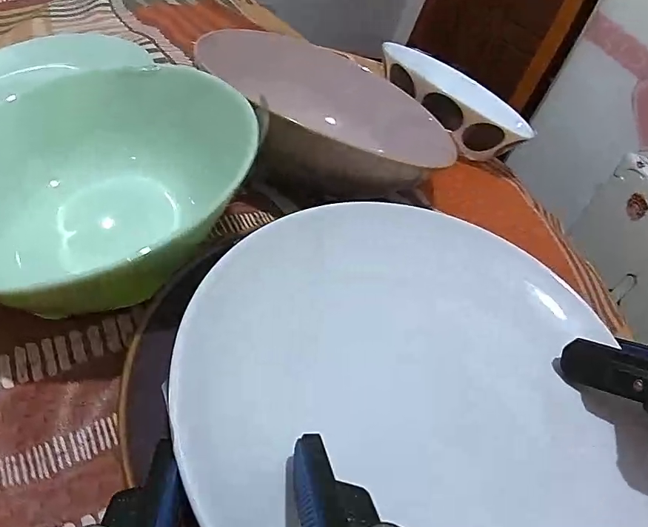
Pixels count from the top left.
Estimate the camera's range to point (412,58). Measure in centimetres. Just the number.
39.9
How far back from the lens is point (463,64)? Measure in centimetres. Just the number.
198.3
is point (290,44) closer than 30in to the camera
Yes.
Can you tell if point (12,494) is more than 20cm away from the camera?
No.
